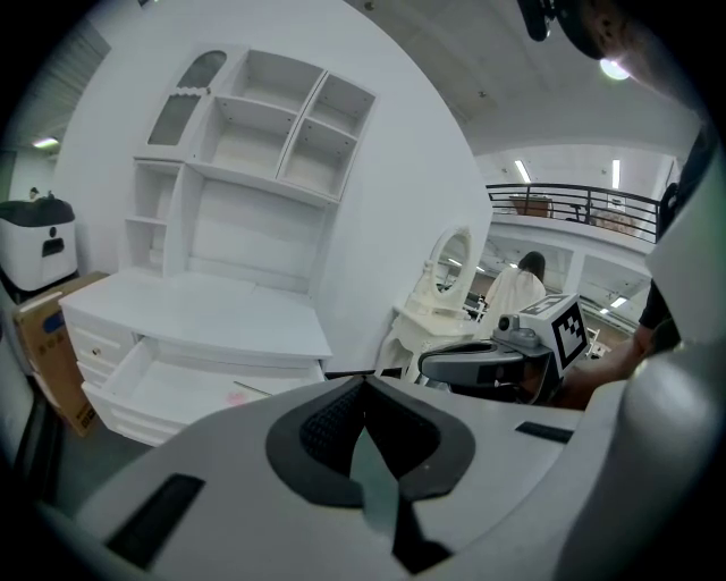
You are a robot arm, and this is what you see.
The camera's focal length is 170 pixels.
Q: How far apart are the spot at pixel column 272, row 158 and the spot at pixel column 353, row 281 in real space, point to point, in mm?
A: Straight line: 872 millimetres.
Q: From where this photo was taken, how far away is the spot at pixel column 272, row 158, in mm?
A: It's 706 millimetres away.
Q: Depth estimate for the spot at pixel column 381, row 225, please. I need it in mm.
A: Close to 1093 millimetres.
Q: For this photo, is the spot at pixel column 497, row 250 or the spot at pixel column 353, row 281 closer to the camera?
A: Closer: the spot at pixel column 353, row 281
